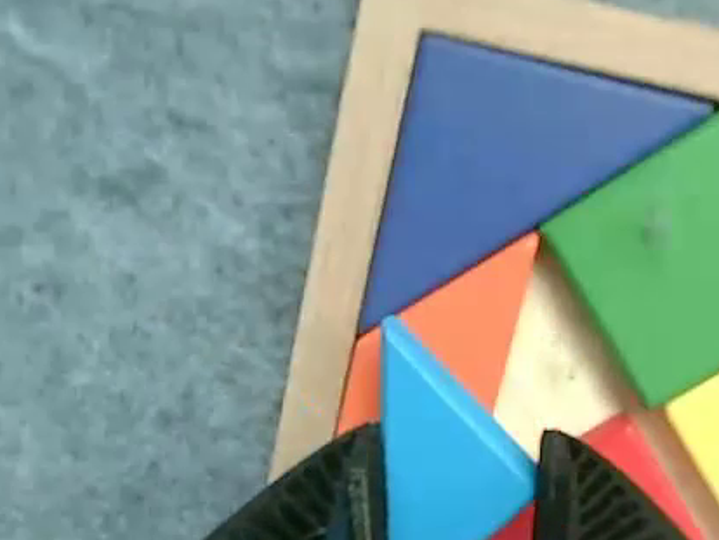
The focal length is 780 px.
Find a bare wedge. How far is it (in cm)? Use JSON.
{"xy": [563, 363], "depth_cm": 13.5}
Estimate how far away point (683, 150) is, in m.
0.121
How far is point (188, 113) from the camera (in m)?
0.136
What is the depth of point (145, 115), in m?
0.136
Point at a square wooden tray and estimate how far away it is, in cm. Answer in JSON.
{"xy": [330, 289], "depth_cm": 12.9}
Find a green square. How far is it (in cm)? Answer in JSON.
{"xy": [693, 254], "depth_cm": 12.3}
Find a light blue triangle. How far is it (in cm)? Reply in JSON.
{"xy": [436, 471], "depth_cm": 11.9}
